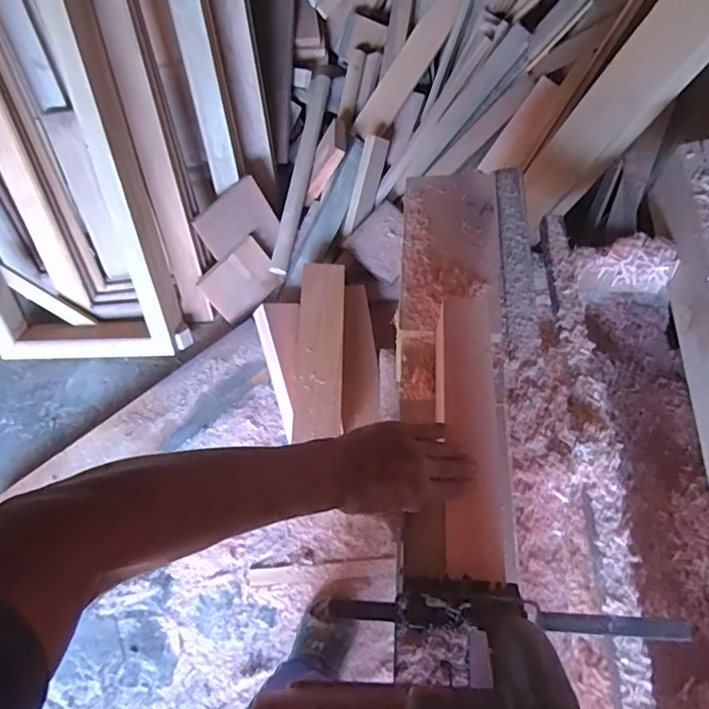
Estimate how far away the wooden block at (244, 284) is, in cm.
145.9
